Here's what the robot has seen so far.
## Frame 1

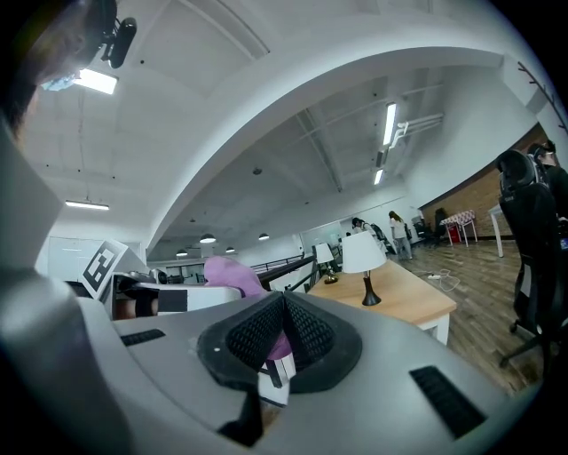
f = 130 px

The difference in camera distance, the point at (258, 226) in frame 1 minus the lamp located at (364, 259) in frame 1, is 7.04 meters.
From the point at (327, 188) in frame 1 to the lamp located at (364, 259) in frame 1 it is 6.05 meters.
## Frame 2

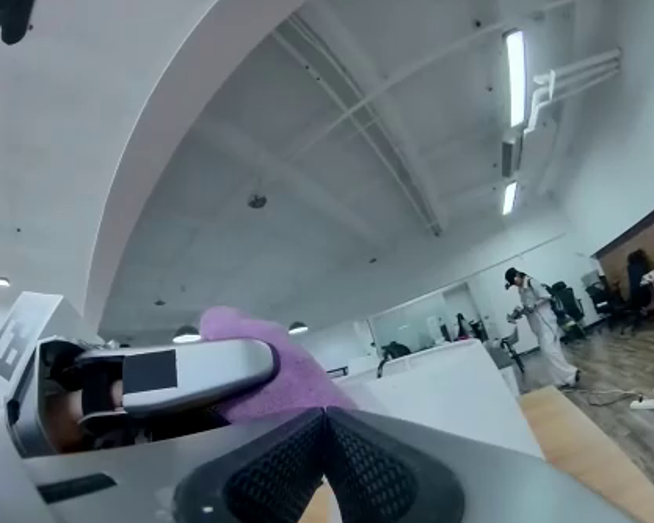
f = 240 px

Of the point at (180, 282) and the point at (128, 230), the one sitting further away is the point at (180, 282).
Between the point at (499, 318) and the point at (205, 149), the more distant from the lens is the point at (499, 318).
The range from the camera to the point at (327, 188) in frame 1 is 6.01 meters.
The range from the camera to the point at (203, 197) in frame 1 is 4.25 meters.
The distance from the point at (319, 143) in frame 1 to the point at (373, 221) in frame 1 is 4.48 meters.
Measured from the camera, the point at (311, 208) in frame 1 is 6.68 meters away.
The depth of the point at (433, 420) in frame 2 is 0.11 meters.
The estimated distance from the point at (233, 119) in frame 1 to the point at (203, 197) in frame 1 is 3.92 meters.
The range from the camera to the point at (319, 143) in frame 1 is 3.11 meters.
